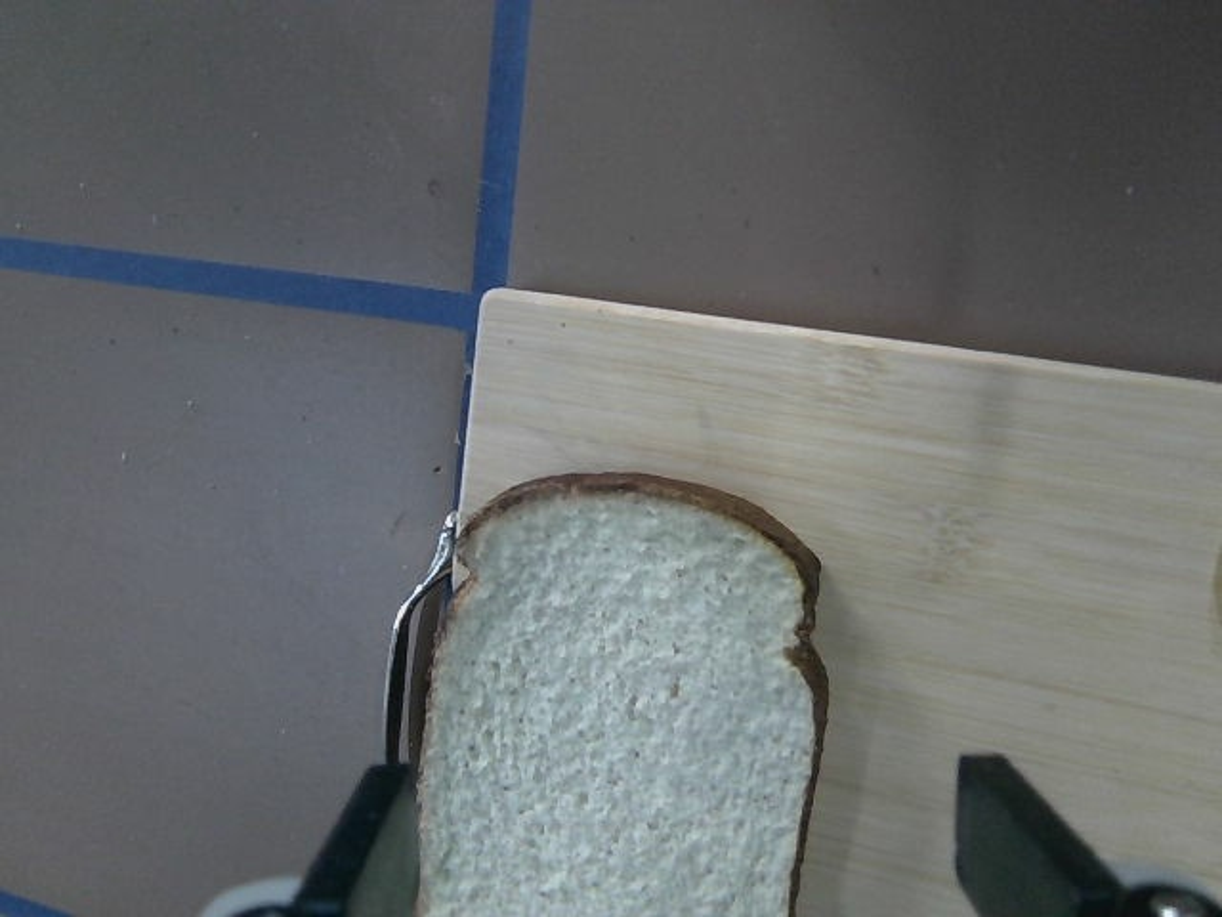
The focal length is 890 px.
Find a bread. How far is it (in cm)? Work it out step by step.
Pixel: (625, 717)
Edge pixels: (431, 692), (826, 704)
Apparent size = sqrt((826 - 431)^2 + (704 - 692)^2) = 395 px
True size ≈ 10.1 cm
Depth = focal length * true size / apparent size = 890 * 10.1 / 395 = 22.8 cm
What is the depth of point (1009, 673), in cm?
20.9
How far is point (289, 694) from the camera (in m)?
0.278
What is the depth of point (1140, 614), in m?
0.200
